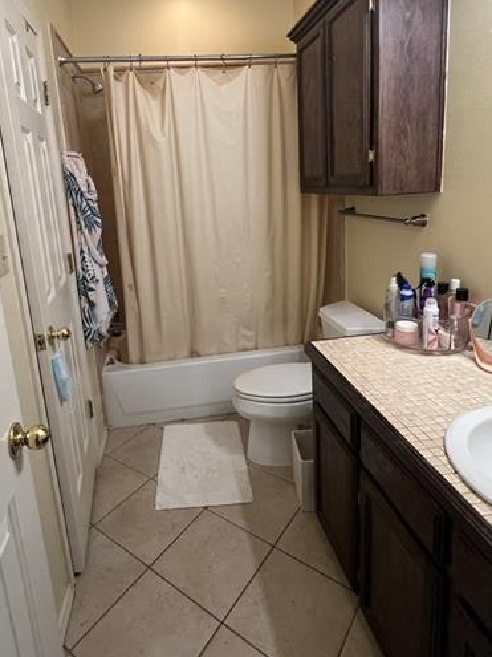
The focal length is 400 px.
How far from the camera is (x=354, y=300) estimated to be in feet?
7.45

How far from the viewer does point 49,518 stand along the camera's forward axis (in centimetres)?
136

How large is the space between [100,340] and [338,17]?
1800 millimetres

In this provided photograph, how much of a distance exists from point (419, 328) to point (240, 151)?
4.58ft

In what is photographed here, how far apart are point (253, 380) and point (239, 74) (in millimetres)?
1666

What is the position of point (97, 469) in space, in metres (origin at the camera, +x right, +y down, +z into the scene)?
(-0.77, 0.70, 2.13)

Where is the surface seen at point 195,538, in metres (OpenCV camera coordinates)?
(-0.22, 0.83, 1.78)

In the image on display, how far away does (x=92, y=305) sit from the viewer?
188cm

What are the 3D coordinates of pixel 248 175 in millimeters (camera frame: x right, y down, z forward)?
(9, -904, 2257)

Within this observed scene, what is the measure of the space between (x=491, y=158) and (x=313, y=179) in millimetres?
883

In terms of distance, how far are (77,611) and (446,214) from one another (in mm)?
1896

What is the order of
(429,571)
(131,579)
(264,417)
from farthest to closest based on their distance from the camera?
(264,417) > (131,579) > (429,571)

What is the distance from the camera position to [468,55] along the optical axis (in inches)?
48.9

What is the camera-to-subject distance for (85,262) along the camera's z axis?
1.81 meters

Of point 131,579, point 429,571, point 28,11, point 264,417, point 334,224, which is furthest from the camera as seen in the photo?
point 334,224

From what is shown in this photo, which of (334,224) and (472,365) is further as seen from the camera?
(334,224)

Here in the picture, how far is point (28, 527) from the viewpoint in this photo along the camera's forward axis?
2.85 ft

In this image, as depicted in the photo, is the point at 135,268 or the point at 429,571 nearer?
the point at 429,571

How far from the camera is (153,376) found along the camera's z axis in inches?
95.1

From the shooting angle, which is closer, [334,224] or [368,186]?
[368,186]

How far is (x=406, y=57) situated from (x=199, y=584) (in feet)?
6.54

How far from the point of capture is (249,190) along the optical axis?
7.50ft

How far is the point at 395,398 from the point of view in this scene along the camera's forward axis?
3.85 feet
